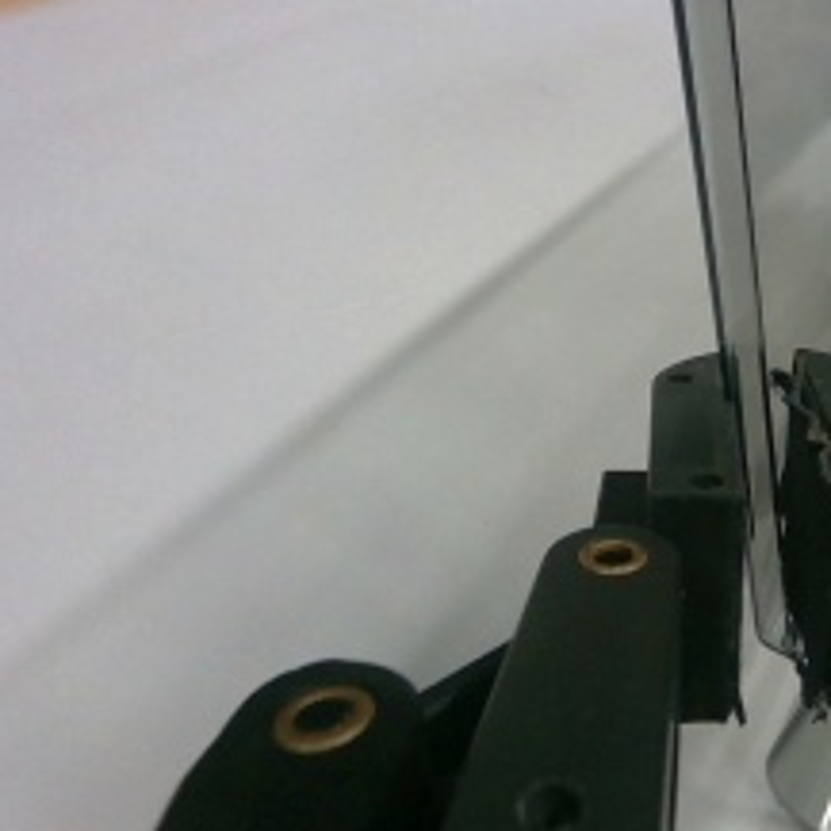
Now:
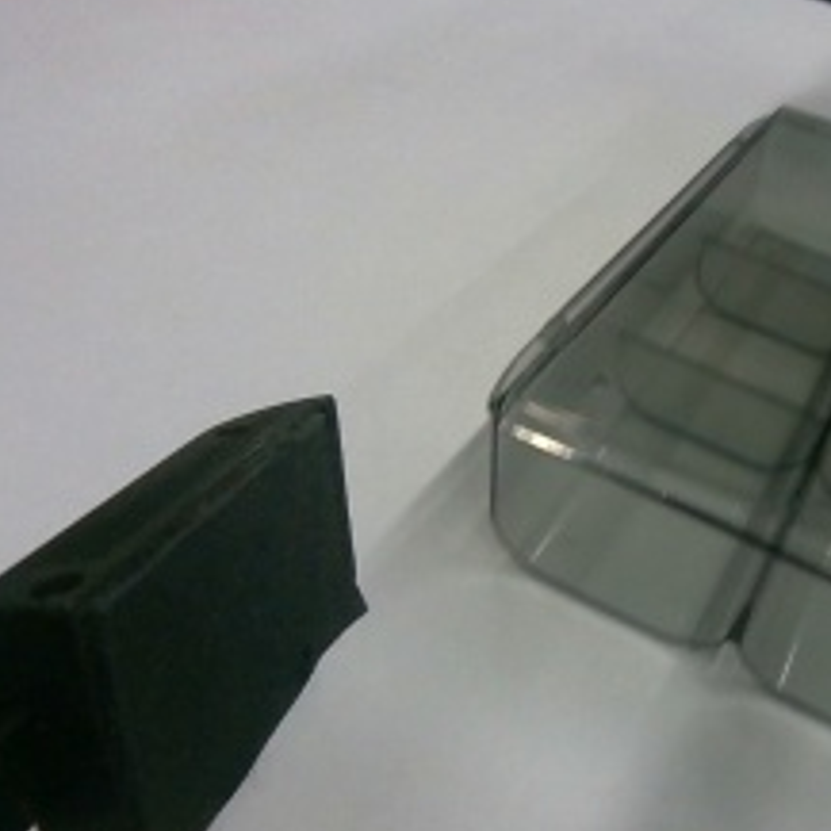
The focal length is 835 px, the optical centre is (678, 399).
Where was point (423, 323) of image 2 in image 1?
[627, 435]
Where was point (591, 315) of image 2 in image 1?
out of view
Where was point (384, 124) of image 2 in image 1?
[552, 151]
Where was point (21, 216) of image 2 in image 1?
[152, 279]
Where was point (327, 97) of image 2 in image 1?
[484, 114]
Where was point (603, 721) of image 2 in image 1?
out of view
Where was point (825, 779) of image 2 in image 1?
out of view
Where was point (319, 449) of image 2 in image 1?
on the gripper
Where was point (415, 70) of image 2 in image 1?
[578, 79]
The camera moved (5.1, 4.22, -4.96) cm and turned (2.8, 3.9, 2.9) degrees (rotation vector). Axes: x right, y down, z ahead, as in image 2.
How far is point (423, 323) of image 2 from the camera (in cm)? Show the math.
Match in image 1: (627, 435)
Lens distortion: small
Without the rotation = (627, 435) rotated by (-2.8, -3.9, -2.9) degrees = (572, 480)
Parallax in y = 480 − 323 = 157 px
Pixels from centre = 480 − 399 = 81 px
Depth = (focal length × move down − pixels from centre × move ahead) ÷ parallax = (835 × 4.22 − 81 × (-4.96)) ÷ 157 = (3523.7 − (-401.76)) ÷ 157 = 3925.46 ÷ 157 = 25.0 cm
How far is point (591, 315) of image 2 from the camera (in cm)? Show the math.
Match in image 1: out of view, so can't triangulate
Estimated depth ≈ 19.4 cm
